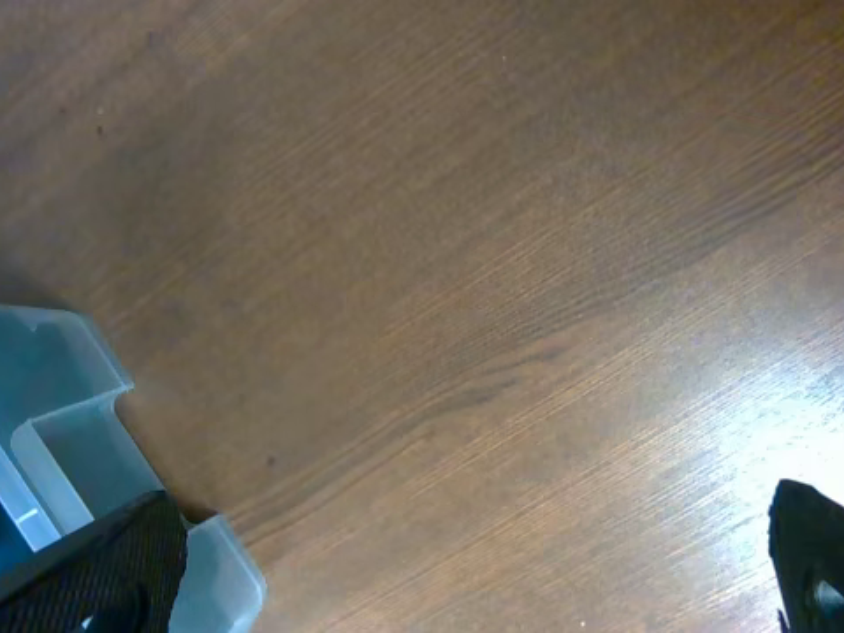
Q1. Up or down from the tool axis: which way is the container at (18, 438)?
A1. The gripper should go down.

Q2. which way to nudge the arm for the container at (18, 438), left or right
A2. Left, judging by the image.

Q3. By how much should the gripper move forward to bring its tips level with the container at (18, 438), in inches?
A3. 5.7 inches along the approach axis.

